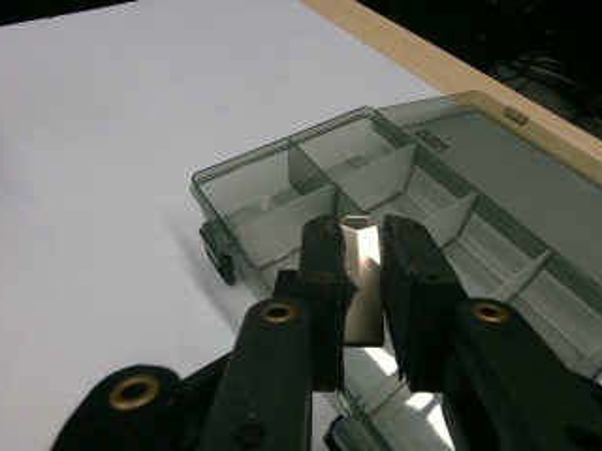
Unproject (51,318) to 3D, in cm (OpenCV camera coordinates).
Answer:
(-12.8, 4.8, 21.7)

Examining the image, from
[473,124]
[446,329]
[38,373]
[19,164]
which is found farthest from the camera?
[473,124]

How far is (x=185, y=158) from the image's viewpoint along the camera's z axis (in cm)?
29.7

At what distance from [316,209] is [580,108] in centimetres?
190.0

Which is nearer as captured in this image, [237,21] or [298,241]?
[298,241]

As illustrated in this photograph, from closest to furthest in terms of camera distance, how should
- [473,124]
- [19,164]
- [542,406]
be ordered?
[542,406] → [19,164] → [473,124]

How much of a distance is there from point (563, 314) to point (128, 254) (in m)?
0.247

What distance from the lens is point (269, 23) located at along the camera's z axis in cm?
43.5

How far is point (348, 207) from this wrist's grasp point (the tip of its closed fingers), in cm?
11.2

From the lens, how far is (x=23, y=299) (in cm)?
22.4

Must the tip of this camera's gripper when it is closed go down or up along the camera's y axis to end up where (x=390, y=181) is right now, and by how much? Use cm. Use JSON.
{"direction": "up", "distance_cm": 3.5}

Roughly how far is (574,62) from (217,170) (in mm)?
1925

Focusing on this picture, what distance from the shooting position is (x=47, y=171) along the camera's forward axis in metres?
0.286

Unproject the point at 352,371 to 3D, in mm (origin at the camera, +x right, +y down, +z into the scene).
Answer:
(25, 71, 198)

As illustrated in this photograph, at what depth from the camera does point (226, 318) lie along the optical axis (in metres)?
0.219

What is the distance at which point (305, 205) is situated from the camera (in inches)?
8.67

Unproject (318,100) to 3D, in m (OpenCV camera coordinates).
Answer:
(0.016, -0.106, 0.347)

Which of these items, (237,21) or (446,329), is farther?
(237,21)

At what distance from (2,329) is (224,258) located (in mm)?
116

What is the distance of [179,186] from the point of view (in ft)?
0.916

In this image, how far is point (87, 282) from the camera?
231 mm

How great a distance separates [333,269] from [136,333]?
0.167 metres

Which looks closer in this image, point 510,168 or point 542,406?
point 542,406

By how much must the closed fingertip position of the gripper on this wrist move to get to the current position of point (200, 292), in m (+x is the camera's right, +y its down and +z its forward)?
(-0.071, 0.030, 0.117)

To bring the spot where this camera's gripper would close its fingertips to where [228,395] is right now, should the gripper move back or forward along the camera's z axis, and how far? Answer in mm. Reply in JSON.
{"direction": "back", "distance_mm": 58}

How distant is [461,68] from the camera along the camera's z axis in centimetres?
42.7

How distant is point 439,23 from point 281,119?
1.563m
